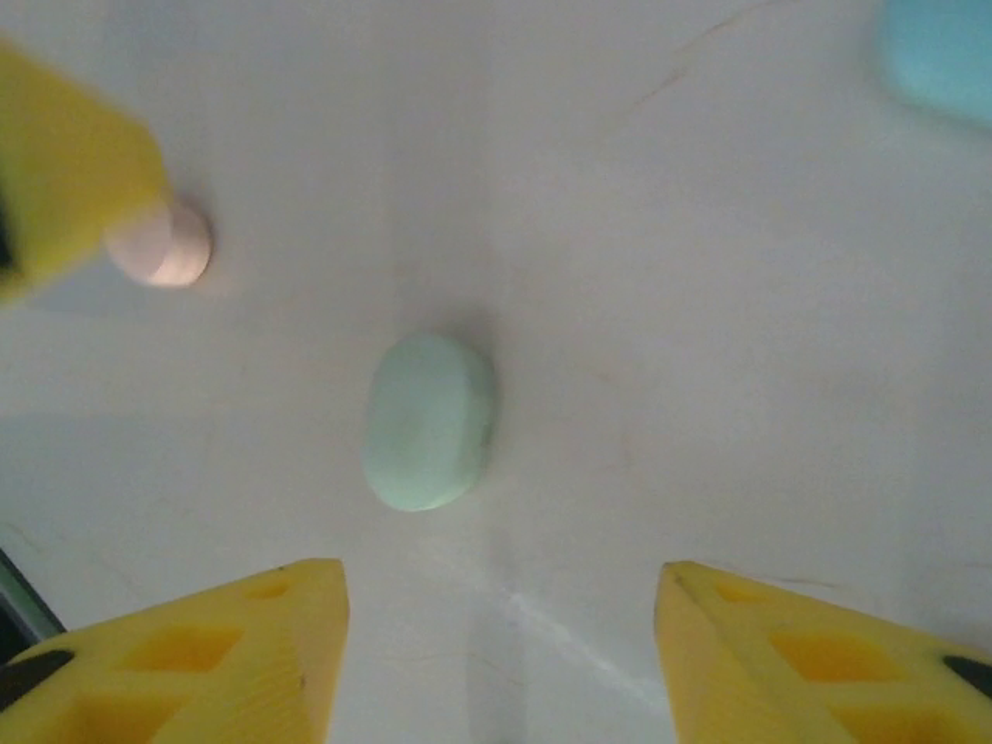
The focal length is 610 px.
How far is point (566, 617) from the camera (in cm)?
19.8
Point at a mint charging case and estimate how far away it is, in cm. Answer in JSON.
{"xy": [430, 422], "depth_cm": 21.2}
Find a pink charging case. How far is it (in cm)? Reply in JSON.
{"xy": [165, 244], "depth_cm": 27.2}
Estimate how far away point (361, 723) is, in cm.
23.5
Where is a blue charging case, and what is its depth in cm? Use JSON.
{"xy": [938, 53], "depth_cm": 13.8}
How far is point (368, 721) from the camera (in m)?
0.23
